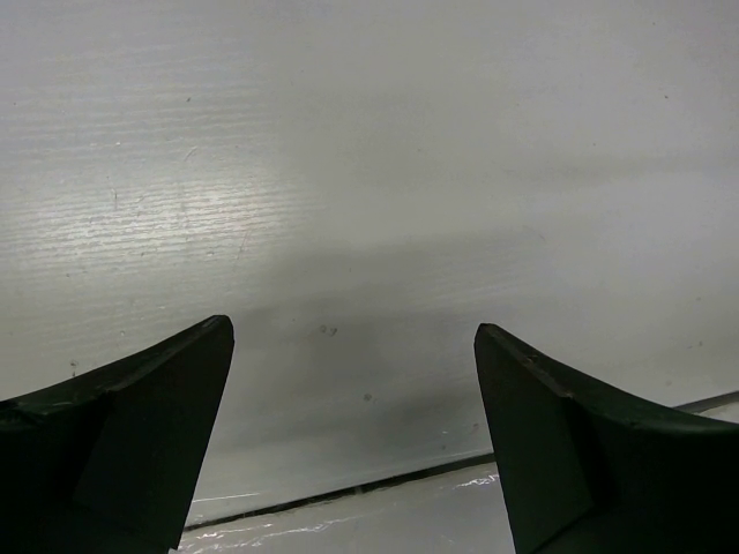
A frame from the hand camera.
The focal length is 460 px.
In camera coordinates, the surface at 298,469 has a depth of 9 in.
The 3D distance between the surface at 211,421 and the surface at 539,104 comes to 9 in.
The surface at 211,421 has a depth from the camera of 5 in.
